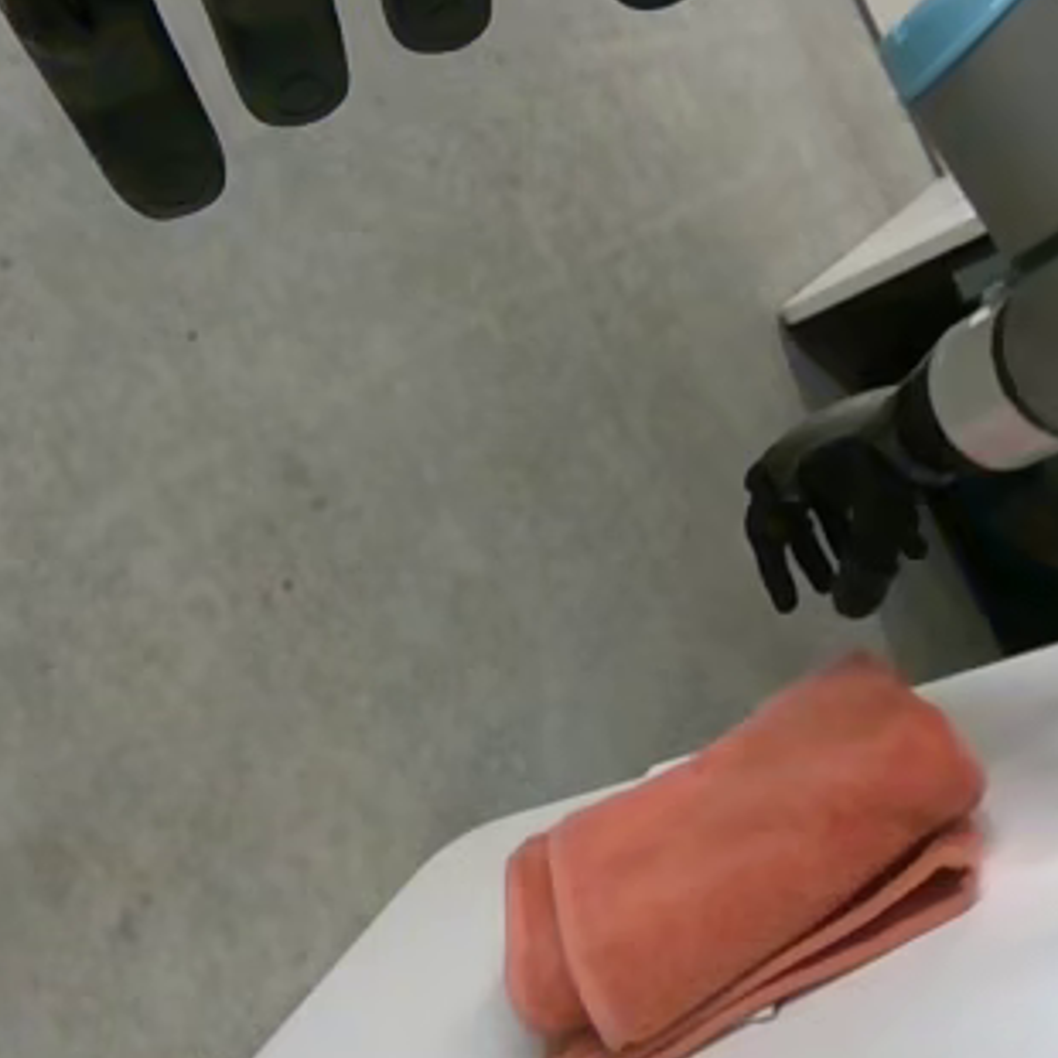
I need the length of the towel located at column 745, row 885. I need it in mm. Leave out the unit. 223
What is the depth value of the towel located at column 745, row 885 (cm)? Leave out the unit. 57.6
